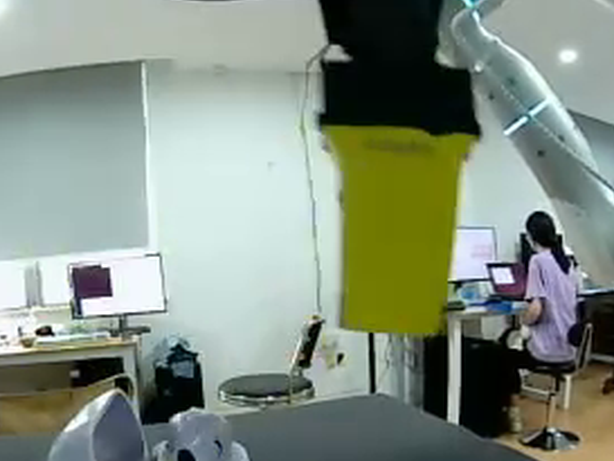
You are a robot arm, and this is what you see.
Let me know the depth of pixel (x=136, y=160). Close to 2.78 m.
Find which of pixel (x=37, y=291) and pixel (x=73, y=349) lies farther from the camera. Pixel (x=37, y=291) is further.
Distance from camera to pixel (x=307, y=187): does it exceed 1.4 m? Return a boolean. true
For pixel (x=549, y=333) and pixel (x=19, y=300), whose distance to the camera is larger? Pixel (x=19, y=300), it's more distant.
